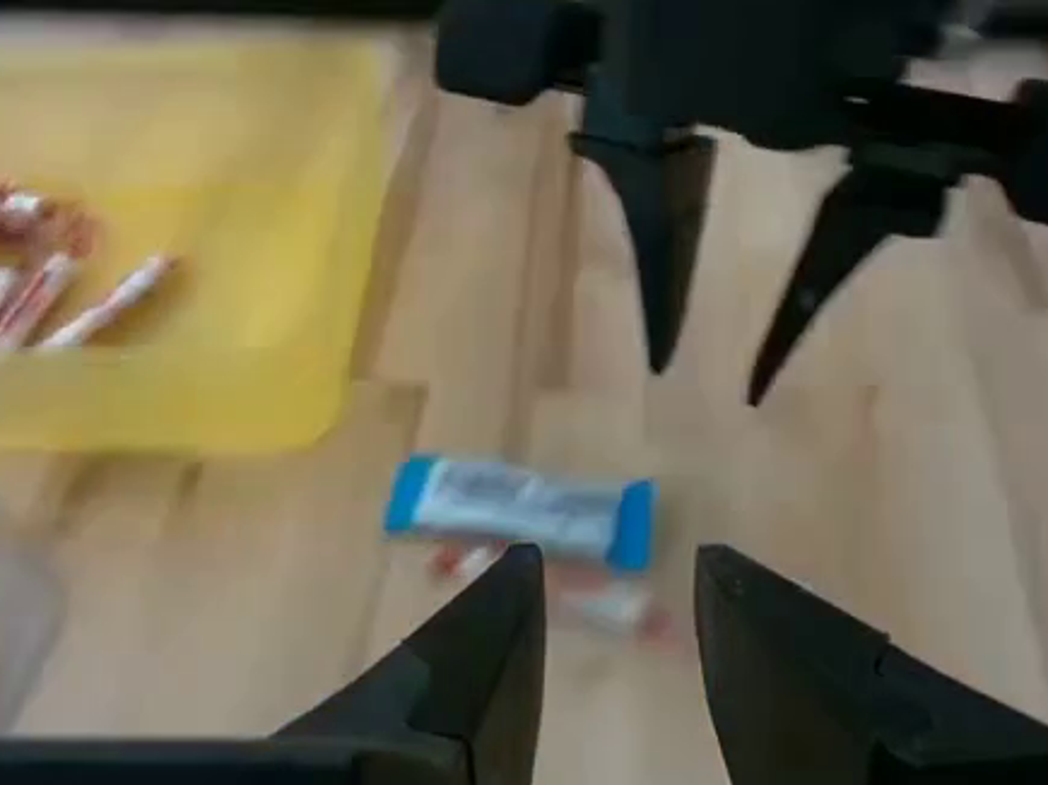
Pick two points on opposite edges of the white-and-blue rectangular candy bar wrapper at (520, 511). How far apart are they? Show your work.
True size ≈ 9.5 cm
Opposite edges: (390, 496), (651, 527)
Apparent size = √((651 − 390)² + (527 − 496)²) = 263 px
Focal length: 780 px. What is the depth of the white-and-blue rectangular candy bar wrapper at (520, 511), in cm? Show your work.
Distance = focal length × true size / apparent size = 780 × 9.5 / 263 = 28.2 cm
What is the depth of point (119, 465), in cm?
30.2
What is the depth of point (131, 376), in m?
0.265
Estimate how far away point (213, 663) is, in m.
0.257
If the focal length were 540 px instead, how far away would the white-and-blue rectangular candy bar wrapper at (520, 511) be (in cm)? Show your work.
Distance = focal length × true size / apparent size = 540 × 9.5 / 263 = 19.5 cm
